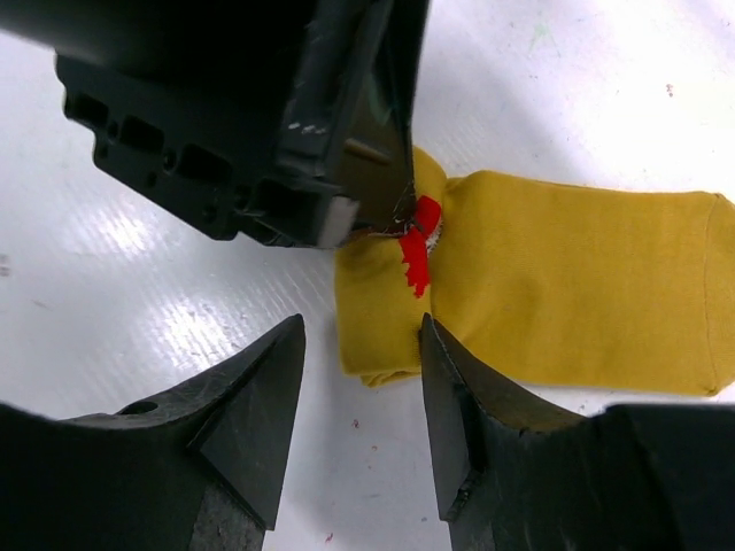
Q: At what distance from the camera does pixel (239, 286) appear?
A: It's 179 millimetres away.
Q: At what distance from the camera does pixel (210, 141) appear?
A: It's 74 millimetres away.
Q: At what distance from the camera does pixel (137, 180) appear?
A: It's 94 millimetres away.
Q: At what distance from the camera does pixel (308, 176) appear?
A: It's 70 millimetres away.
